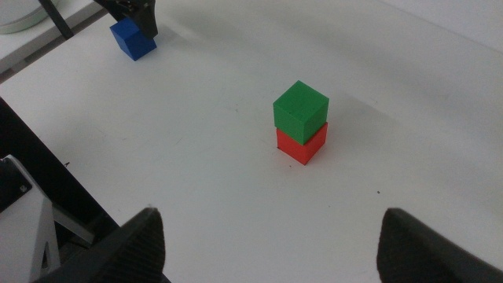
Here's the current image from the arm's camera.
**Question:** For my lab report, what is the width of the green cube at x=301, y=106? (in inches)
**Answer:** 2.6 inches

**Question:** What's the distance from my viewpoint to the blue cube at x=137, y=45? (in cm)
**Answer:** 62.8 centimetres

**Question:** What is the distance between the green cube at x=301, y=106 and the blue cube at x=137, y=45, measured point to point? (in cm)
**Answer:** 34.9 centimetres

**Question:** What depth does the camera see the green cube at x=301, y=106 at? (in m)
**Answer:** 0.431 metres

